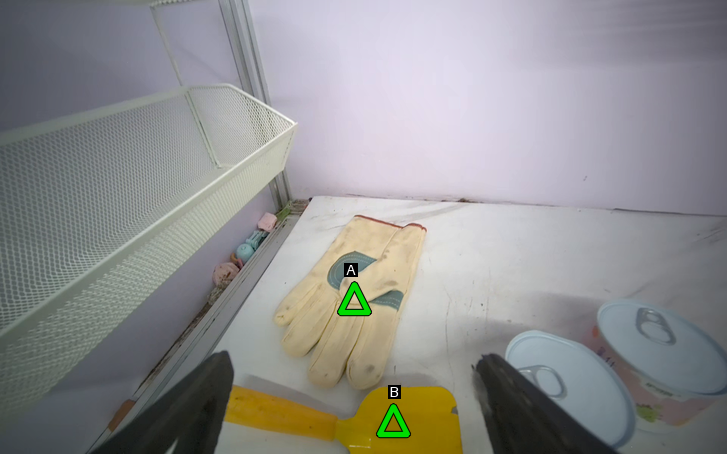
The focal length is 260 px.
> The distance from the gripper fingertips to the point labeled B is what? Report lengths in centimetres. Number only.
16.3
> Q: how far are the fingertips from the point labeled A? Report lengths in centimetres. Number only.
21.1
